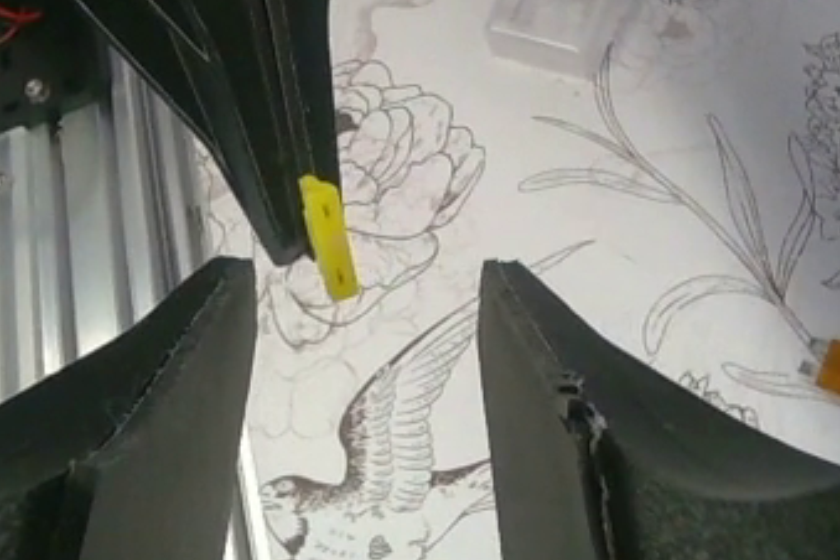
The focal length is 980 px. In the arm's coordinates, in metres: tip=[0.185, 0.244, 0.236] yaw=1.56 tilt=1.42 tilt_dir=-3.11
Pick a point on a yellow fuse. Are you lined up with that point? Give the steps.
Yellow fuse: at (325, 206)
Going straight down, the gripper lands at: (553, 540)
Offset right in the picture: about -0.005 m
Offset up in the picture: about 0.017 m
Picture right, in the arm's axes = (cos(yaw), sin(yaw)) = (cos(1.56), sin(1.56)) = (0.011, 1.000)
Picture up, in the arm's axes = (-sin(yaw), cos(yaw)) = (-1.000, 0.011)
Move = offset right * picture right + offset up * picture up = -0.005 * (0.011, 1.000) + 0.017 * (-1.000, 0.011) = (-0.017, -0.005) m
Target = tip + move = (0.185, 0.244) + (-0.017, -0.005) = (0.168, 0.239) m
Length of the move = sqrt((-0.017)^2 + (-0.005)^2) = 0.018 m
Lined up (within 0.02 m)? 0.018 < 0.02, so yes
